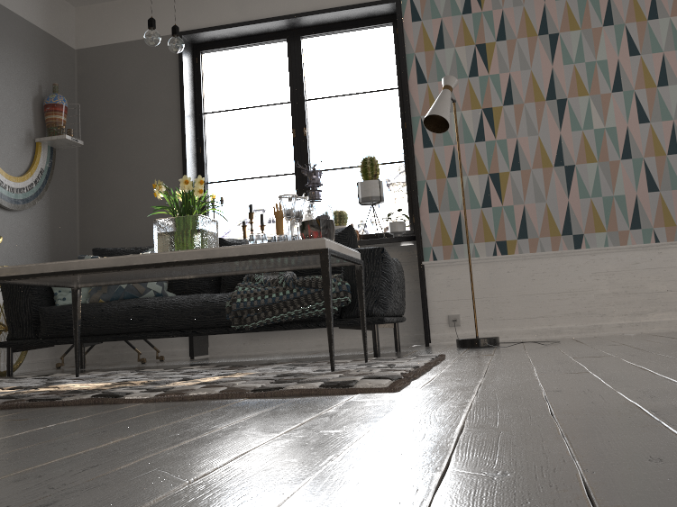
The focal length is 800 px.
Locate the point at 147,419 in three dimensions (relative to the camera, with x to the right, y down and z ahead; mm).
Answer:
(-439, 379, 1856)

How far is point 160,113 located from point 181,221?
3.25 metres

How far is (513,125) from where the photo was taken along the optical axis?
18.9 ft

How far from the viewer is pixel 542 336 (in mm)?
5606

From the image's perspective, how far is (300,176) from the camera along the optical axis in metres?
6.28

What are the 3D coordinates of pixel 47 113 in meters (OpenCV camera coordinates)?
(-2.22, -1.06, 5.93)

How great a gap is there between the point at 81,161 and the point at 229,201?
32.7 m

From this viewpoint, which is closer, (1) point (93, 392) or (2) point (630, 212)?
(1) point (93, 392)

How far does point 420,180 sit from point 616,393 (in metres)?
4.15

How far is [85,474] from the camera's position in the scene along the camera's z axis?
3.79 feet

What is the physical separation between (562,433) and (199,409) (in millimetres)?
1006

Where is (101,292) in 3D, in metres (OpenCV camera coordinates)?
(-1.44, 0.23, 4.83)

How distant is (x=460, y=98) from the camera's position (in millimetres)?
5856

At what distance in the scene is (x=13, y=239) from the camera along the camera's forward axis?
555 cm

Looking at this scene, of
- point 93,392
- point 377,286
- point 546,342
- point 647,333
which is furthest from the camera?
point 647,333

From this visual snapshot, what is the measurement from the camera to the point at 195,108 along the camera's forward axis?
21.3 ft

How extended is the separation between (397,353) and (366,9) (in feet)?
9.32

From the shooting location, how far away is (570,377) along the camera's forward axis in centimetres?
229

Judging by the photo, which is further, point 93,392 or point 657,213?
point 657,213

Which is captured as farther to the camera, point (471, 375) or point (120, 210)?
point (120, 210)

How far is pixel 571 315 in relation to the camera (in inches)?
220

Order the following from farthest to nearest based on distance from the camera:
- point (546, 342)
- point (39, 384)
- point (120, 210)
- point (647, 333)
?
point (120, 210) → point (647, 333) → point (546, 342) → point (39, 384)

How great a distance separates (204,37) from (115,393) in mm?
4568
